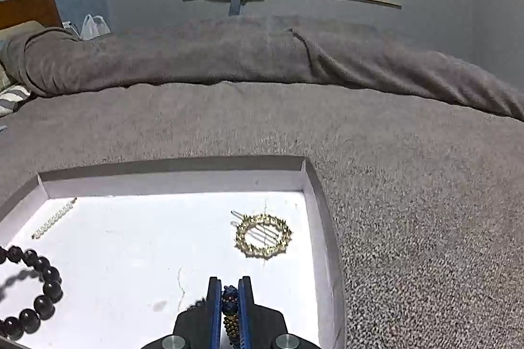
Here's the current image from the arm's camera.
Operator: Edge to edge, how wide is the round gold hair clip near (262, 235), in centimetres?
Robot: 4.1
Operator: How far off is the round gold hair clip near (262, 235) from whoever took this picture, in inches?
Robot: 8.4
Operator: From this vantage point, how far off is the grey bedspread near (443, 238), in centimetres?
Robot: 18.6
